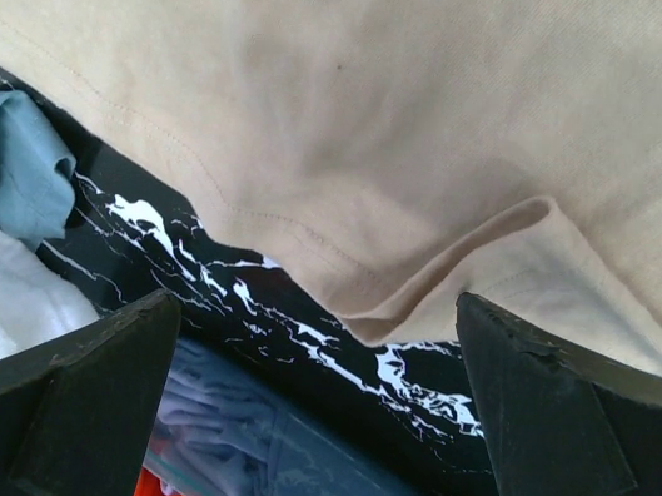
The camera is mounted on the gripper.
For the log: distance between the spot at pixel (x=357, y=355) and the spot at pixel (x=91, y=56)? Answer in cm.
Around 16.3 cm.
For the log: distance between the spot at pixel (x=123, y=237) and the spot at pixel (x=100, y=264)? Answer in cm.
Around 4.9 cm.
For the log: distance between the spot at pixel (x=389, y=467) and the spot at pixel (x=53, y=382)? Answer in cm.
Around 22.7 cm.
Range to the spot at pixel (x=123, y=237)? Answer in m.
Around 0.258 m.
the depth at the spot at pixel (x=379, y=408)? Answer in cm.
Around 24.4 cm.
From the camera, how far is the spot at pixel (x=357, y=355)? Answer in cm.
Around 22.3 cm.
